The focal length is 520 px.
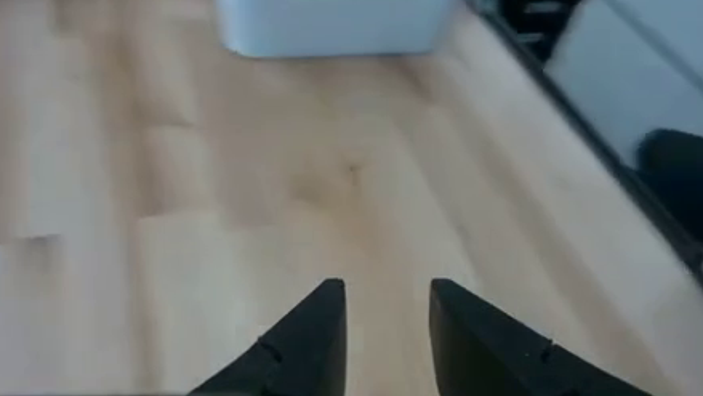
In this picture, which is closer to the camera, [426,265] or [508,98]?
[426,265]

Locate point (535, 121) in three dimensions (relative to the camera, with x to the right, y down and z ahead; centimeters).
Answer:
(14.2, -5.9, 40.4)

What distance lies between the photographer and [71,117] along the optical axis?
332mm

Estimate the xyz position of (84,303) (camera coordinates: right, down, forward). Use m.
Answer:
(-0.134, 0.053, 0.255)

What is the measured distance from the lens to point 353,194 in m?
0.328

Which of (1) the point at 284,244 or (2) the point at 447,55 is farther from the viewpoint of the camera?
(2) the point at 447,55

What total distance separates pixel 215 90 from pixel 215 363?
202 millimetres

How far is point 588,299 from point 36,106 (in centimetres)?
36.6

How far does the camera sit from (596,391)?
0.061 metres

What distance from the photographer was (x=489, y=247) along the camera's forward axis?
318 millimetres

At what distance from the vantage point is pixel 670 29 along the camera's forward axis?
192.6 cm

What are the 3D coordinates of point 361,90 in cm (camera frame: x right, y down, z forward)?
(0.7, -8.1, 39.5)

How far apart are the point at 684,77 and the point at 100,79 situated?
2.069 meters

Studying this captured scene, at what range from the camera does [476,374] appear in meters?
0.078

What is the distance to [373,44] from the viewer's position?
41.3 centimetres

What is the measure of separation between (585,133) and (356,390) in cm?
27.3

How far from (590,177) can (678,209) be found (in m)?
0.061

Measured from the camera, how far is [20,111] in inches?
12.96

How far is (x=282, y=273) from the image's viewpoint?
11.19 inches

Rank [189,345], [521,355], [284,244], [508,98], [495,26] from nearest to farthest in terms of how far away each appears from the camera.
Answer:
1. [521,355]
2. [189,345]
3. [284,244]
4. [508,98]
5. [495,26]

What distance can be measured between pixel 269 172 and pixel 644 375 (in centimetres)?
24.3

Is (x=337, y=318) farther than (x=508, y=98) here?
No

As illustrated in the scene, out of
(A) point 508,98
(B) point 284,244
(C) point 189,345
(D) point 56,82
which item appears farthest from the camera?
(A) point 508,98
